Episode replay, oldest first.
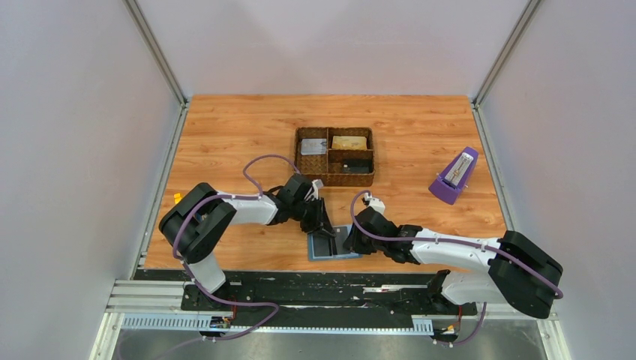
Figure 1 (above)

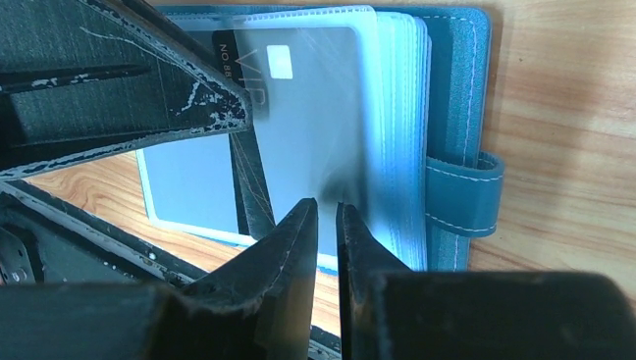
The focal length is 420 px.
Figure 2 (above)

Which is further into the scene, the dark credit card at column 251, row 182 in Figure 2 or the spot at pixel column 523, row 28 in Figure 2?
The dark credit card at column 251, row 182 in Figure 2 is farther.
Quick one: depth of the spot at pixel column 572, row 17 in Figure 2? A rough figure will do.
10 cm, roughly.
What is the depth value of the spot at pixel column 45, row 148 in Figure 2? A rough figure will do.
It's roughly 13 cm from the lens.
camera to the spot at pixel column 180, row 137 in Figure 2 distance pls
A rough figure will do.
Looks like 14 cm.
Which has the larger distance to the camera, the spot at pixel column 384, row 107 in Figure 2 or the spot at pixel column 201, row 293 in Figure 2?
Looks like the spot at pixel column 384, row 107 in Figure 2.
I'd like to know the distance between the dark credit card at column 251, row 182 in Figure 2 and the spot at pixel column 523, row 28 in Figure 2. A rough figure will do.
11 cm or so.
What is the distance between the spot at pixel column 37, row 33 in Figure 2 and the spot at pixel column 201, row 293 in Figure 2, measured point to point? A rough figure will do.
Best guess: 9 cm.
